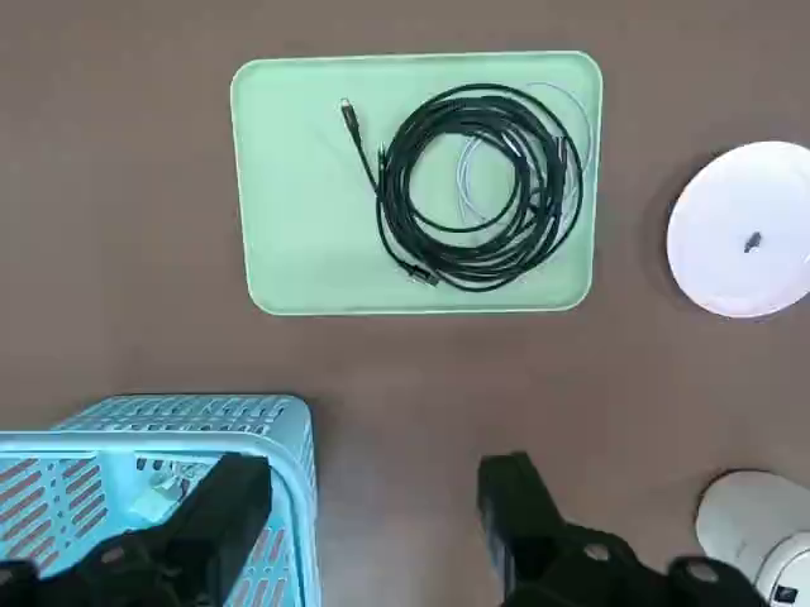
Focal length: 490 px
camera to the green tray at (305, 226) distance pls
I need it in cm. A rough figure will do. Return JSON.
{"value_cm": 53}
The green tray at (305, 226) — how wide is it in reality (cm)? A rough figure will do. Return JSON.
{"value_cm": 27}
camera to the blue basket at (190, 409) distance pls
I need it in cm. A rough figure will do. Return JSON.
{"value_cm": 52}
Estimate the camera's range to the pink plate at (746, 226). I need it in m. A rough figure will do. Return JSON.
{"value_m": 0.52}
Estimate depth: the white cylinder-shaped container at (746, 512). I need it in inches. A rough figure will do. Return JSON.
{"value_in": 21}
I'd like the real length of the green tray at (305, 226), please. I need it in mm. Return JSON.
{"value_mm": 383}
